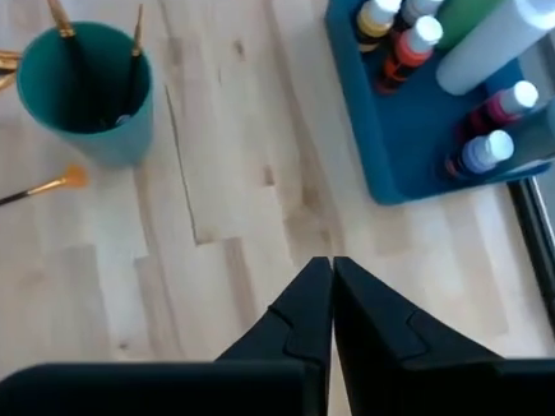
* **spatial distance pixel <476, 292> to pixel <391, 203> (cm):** 14
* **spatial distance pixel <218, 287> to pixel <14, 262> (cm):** 18
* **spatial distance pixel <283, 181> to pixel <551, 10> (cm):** 28
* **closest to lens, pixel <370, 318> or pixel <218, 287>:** pixel <370, 318>
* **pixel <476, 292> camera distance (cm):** 44
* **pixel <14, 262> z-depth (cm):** 37
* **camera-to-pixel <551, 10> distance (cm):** 34
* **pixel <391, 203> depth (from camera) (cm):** 41
